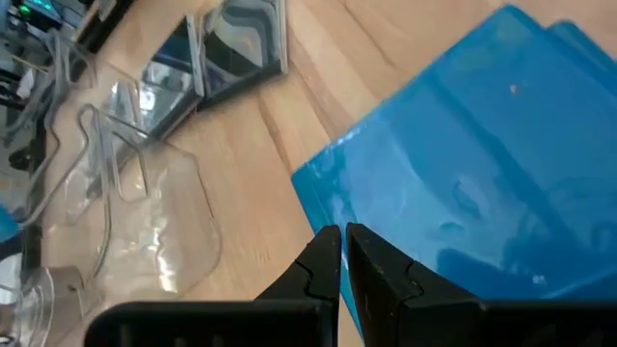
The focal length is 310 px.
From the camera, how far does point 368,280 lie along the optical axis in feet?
0.261

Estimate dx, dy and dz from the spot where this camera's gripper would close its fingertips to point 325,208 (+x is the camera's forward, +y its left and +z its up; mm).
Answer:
(106, 0, -2)

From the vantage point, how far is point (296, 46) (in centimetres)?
30.0

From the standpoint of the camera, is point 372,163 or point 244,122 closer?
point 372,163

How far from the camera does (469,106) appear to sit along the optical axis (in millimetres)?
177

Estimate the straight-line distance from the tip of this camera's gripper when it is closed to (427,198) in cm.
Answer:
9.0

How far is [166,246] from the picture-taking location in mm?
335

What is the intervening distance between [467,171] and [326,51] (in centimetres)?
16.9

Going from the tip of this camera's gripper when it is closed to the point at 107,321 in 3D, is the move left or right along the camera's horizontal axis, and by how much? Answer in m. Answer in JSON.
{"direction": "left", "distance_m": 0.034}

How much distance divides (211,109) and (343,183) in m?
0.208

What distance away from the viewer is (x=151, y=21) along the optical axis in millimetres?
495

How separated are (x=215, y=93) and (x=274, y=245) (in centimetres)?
18.8

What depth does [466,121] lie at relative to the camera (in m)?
0.176

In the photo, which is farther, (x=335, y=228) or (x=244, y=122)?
(x=244, y=122)

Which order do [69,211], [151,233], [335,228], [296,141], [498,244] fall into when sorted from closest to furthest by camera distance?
[335,228] → [498,244] → [296,141] → [151,233] → [69,211]

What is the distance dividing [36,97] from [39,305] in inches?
19.76

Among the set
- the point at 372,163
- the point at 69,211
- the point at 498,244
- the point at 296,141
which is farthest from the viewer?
the point at 69,211

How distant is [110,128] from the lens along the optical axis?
0.475 meters

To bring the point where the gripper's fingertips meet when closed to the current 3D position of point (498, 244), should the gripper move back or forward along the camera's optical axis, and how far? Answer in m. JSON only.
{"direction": "forward", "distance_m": 0.047}

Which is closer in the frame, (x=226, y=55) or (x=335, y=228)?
(x=335, y=228)

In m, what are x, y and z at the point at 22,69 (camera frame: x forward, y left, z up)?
(3.408, 3.180, 1.185)

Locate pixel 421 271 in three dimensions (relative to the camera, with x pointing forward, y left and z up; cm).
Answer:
(7.0, -2.5, -2.1)

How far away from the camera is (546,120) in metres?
0.155

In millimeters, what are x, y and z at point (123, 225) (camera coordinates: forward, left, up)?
(389, 235, -60)

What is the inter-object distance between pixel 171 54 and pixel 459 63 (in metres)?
0.382

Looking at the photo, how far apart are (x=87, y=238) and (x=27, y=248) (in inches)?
7.79

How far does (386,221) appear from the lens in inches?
7.45
